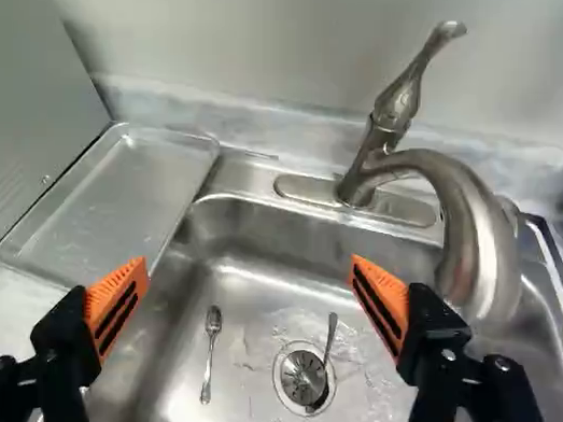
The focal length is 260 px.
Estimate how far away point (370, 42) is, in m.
0.34
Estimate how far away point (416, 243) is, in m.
0.40
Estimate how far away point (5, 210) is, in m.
0.36
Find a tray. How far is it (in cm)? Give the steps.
Location: (115, 208)
Edges: (53, 280), (189, 134)
Span in pixels = √((189 − 53)² + (280 − 134)²) = 200 px
Actual span ≈ 32.2 cm
Depth = focal length × actual span ÷ span in pixels = 260 × 32.2 ÷ 200 = 41.9 cm
